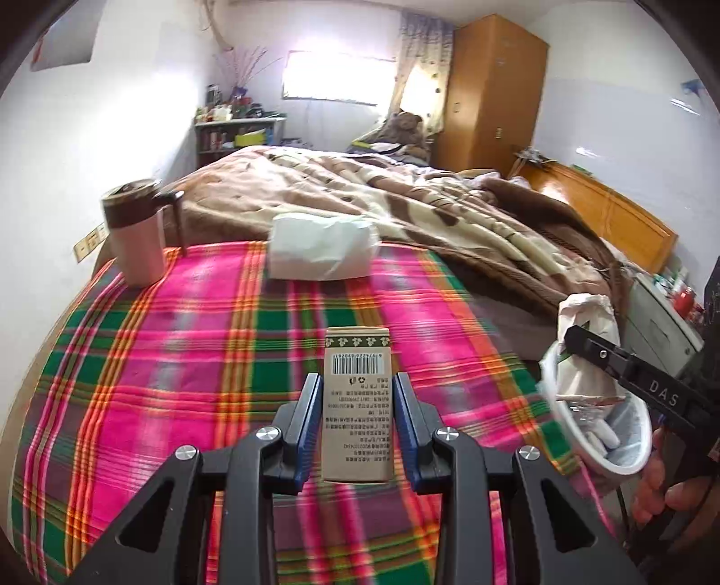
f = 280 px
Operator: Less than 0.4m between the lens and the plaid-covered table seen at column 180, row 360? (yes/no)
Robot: yes
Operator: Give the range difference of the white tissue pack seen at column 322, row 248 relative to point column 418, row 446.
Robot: 0.261m
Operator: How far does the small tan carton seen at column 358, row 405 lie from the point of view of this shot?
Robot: 0.096m
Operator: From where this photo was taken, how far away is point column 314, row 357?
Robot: 0.260m
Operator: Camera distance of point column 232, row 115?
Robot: 1.774m
